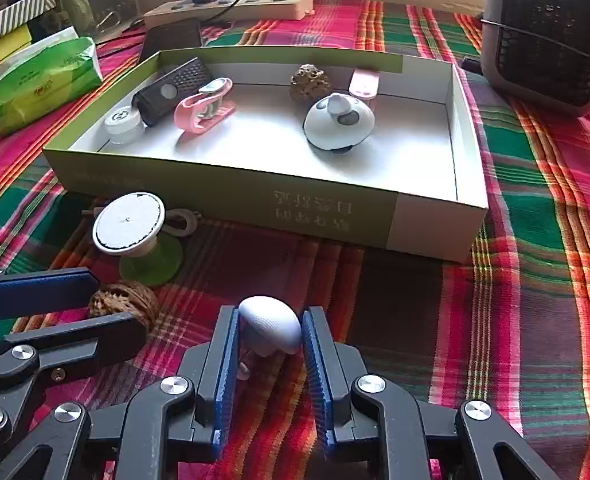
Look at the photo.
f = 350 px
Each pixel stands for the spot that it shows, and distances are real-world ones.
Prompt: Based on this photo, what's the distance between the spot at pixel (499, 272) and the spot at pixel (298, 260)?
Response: About 4 inches.

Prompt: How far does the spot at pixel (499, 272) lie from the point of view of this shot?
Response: About 6 inches.

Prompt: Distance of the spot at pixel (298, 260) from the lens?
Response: About 6 inches.

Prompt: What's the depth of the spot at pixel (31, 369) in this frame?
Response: About 3 inches.

